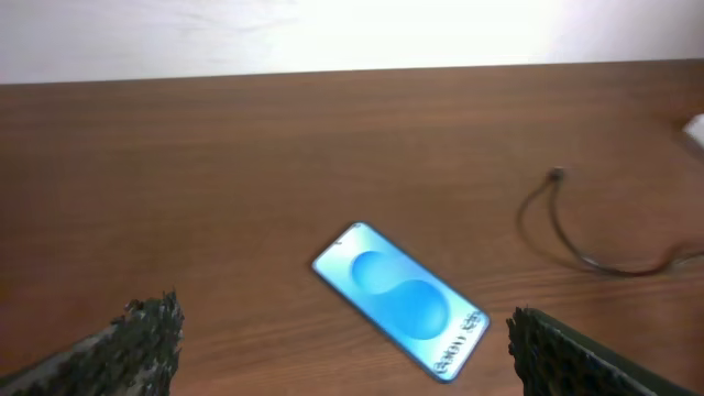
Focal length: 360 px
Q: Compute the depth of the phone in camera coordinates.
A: The camera sees the phone at a depth of 31.3 cm.
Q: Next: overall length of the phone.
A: Measured end to end, the phone is approximately 15.8 cm.
